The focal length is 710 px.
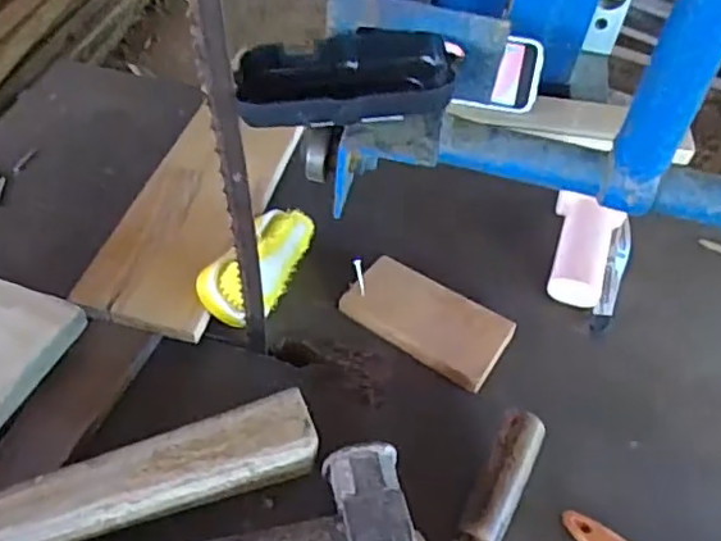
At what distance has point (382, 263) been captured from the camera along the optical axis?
623 mm

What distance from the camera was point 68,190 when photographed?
0.688m

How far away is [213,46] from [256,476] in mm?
267

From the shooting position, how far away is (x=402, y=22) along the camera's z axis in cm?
38.0

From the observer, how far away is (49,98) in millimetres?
764

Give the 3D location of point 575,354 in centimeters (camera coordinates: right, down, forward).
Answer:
(18.2, 7.1, 60.2)

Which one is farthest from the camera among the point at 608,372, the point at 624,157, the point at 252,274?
the point at 608,372

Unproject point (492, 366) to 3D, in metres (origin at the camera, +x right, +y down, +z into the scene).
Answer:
(0.106, 0.076, 0.571)

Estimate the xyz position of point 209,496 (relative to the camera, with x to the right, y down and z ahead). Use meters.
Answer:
(-0.096, 0.143, 0.452)

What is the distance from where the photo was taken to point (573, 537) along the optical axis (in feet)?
1.602

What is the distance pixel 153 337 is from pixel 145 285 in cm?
4.4

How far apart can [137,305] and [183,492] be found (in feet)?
0.564

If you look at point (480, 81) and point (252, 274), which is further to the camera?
point (252, 274)

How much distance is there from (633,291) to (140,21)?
197.3cm

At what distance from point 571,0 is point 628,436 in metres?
0.527

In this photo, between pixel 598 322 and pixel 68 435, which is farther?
pixel 598 322

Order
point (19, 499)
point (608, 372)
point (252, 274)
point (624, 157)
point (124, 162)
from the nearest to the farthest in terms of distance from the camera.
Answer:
1. point (624, 157)
2. point (19, 499)
3. point (252, 274)
4. point (608, 372)
5. point (124, 162)

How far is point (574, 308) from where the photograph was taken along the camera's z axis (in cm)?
63.0

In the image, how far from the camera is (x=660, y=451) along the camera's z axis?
21.68 inches

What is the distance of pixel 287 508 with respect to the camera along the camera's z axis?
480 mm

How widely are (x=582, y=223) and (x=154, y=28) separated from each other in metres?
1.940

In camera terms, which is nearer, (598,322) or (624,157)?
(624,157)

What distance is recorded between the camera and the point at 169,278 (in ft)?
1.882
